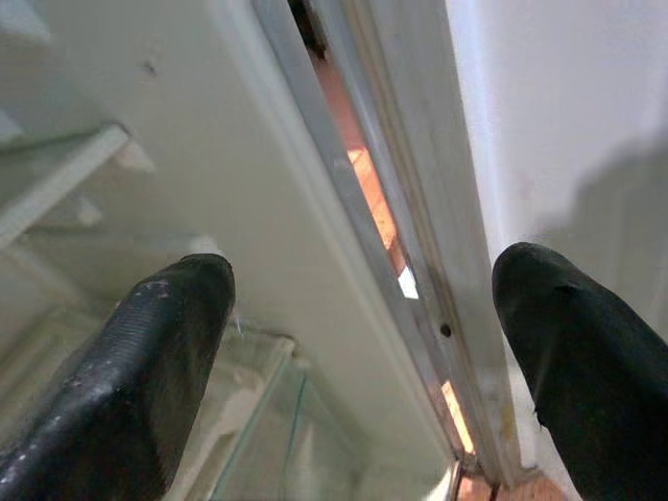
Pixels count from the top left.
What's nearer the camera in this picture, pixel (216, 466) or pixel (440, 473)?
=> It's pixel (216, 466).
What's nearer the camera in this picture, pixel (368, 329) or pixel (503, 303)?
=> It's pixel (503, 303).
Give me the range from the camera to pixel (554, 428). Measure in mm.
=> Somewhere near 77 mm.
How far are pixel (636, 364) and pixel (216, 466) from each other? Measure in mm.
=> Around 244 mm, point to point.
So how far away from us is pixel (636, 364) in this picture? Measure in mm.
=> Approximately 61 mm.
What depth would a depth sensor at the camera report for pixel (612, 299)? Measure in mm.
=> About 71 mm from the camera.
